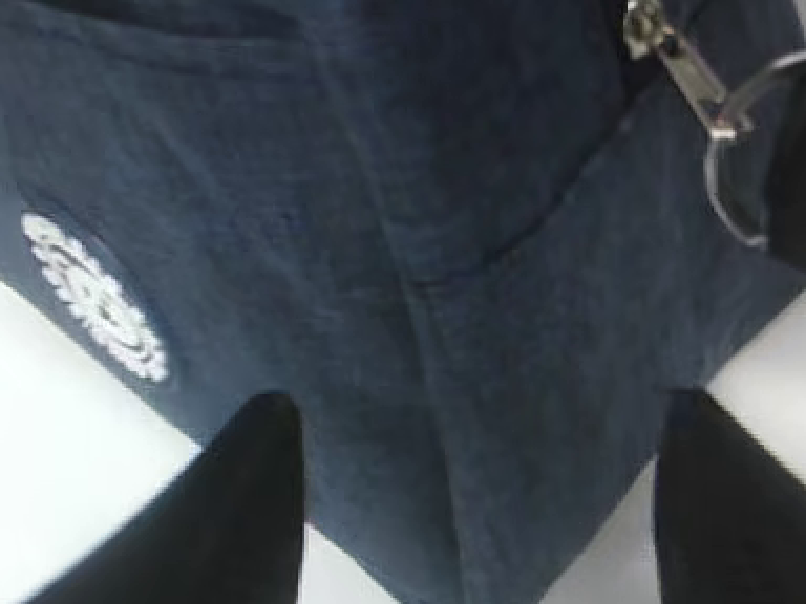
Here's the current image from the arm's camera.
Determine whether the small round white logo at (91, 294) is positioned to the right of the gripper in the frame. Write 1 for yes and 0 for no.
0

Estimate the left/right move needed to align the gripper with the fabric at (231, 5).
left: 2.9 centimeters

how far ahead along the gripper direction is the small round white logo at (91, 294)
7.7 centimeters

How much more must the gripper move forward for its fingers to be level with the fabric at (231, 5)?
1.7 centimeters

